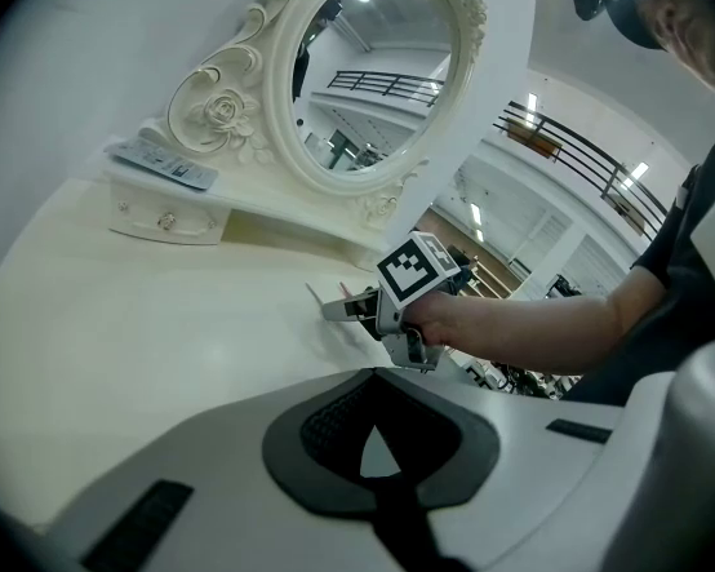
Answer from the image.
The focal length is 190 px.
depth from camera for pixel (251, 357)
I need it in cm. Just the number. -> 18.8
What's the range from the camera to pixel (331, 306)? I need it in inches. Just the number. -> 11.2
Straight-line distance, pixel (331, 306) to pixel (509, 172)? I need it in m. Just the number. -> 3.139
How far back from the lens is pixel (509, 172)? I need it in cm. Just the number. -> 198.8
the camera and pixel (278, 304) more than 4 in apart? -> yes
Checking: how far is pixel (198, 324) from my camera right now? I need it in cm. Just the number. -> 17.3
